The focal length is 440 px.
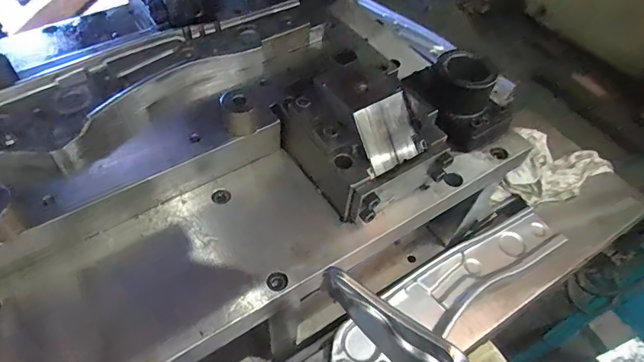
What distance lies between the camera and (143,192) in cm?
46.2

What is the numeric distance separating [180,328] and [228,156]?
0.611ft

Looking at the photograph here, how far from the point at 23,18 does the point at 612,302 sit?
1427 millimetres

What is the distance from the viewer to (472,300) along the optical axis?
63.5cm

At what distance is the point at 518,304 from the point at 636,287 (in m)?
0.361

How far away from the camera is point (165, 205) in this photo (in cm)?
46.5

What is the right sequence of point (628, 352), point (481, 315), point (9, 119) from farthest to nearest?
1. point (628, 352)
2. point (481, 315)
3. point (9, 119)

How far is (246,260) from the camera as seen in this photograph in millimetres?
463

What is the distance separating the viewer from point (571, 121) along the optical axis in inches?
95.42

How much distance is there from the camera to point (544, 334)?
140.6 cm

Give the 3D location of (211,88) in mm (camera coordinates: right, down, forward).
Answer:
(-131, -110, 512)

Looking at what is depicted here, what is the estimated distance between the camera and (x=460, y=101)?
1.730 feet

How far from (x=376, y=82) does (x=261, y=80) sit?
0.146m

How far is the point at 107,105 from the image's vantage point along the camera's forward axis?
1.465 ft

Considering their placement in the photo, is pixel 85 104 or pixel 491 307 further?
pixel 491 307

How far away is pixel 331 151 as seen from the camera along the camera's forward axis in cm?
44.2

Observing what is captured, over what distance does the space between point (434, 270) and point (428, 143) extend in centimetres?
25.9

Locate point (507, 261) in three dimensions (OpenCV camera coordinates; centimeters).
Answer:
(27.7, 12.2, 67.2)

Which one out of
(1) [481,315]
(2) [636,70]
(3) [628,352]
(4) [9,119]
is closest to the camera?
(4) [9,119]

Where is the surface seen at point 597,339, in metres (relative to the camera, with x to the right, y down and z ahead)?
(0.840, 0.486, 1.379)

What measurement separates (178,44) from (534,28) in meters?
2.588

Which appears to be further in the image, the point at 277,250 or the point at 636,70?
the point at 636,70

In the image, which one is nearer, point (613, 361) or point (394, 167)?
point (394, 167)
